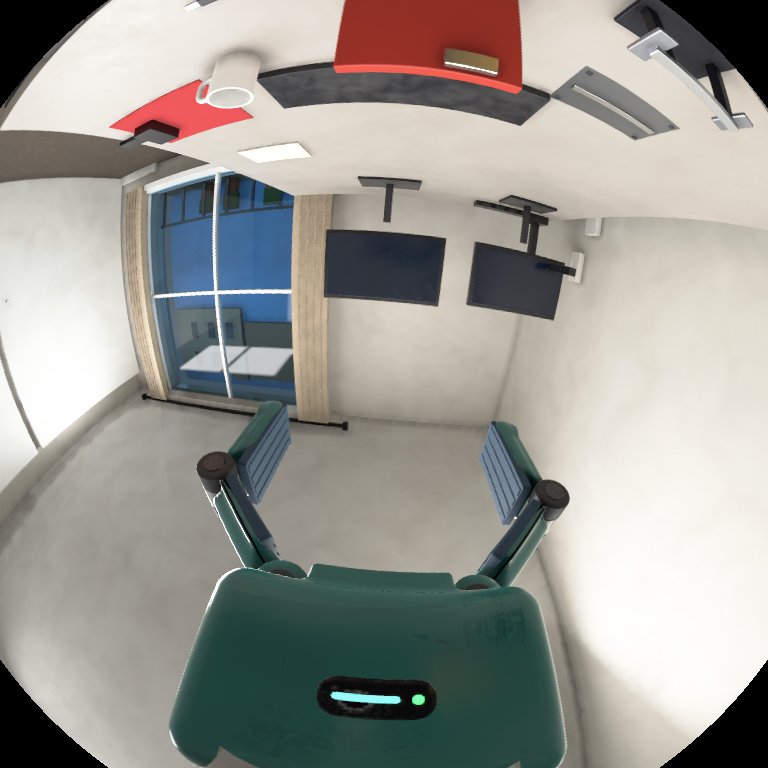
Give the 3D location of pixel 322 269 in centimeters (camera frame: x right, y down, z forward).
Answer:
(-44.9, -83.7, 193.6)

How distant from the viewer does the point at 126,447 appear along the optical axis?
74.96 inches

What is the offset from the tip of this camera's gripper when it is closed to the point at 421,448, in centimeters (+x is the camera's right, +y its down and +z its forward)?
(33.0, 54.7, 232.8)

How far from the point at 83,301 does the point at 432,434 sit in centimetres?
388.2

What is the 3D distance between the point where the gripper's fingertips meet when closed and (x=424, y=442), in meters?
2.489

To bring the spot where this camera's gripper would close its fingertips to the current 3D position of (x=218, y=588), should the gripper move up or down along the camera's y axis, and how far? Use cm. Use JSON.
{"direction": "down", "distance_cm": 1.8}

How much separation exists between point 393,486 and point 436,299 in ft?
4.498

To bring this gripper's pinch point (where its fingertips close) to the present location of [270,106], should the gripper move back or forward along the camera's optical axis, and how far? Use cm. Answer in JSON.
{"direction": "forward", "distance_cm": 25.3}

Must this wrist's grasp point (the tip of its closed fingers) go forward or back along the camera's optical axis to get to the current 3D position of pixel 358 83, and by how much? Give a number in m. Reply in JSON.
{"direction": "forward", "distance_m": 0.176}

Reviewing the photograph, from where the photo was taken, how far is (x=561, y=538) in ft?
4.265

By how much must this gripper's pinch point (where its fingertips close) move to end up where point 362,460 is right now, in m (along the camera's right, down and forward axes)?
(-0.178, 0.602, 2.135)

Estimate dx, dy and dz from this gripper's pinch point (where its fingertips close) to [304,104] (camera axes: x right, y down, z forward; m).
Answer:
(-0.172, -0.621, 0.247)

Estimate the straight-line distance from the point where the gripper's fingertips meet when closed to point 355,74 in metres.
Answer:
0.579

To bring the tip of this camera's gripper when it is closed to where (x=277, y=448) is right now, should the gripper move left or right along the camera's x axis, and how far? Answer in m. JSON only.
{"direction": "left", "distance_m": 0.049}

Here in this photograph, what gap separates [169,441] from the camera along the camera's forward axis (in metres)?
2.119

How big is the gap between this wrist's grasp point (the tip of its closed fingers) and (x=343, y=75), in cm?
58.4

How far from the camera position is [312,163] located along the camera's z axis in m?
0.873

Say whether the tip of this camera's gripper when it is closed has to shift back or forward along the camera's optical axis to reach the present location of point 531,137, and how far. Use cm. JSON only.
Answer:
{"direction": "forward", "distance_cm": 30.9}

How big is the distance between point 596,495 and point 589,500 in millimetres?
64

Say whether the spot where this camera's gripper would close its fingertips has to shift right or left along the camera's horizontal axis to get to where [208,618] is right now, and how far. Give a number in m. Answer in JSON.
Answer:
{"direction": "left", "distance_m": 0.035}
